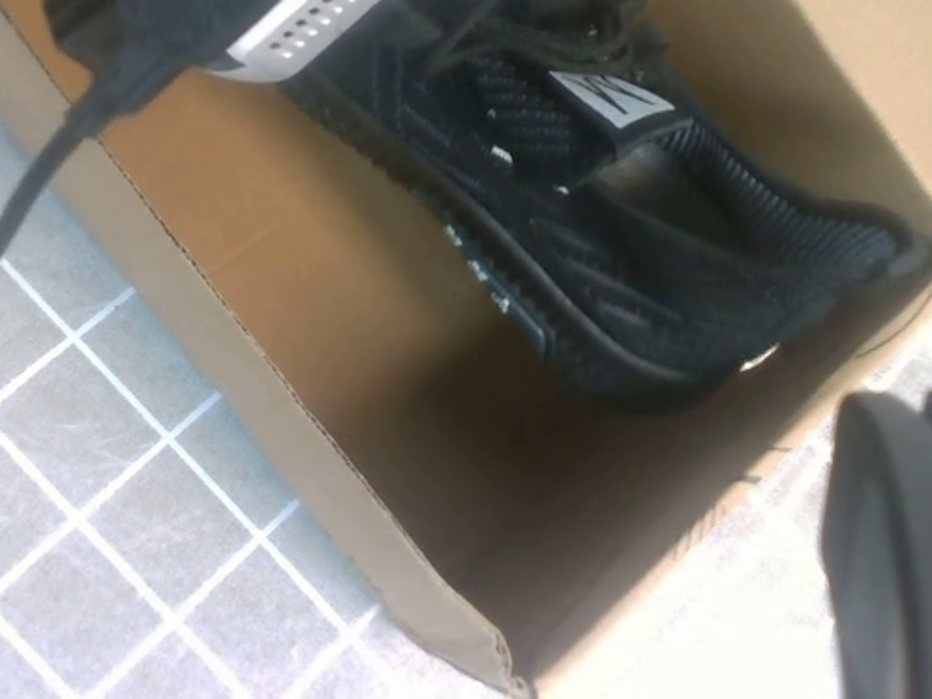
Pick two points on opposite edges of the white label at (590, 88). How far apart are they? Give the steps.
Real size ~ 2.7 cm
Edges: (556, 71), (648, 117)
Apparent size = sqrt((648 - 556)**2 + (117 - 71)**2) = 103 px
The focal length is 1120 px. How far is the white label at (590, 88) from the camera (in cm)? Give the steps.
Depth = focal length * real size / apparent size = 1120 * 2.7 / 103 = 29.4 cm
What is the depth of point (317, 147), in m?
0.433
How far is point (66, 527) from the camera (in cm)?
38.7
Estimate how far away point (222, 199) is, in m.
0.418
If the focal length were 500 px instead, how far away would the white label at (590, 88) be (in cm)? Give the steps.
Depth = focal length * real size / apparent size = 500 * 2.7 / 103 = 13.1 cm
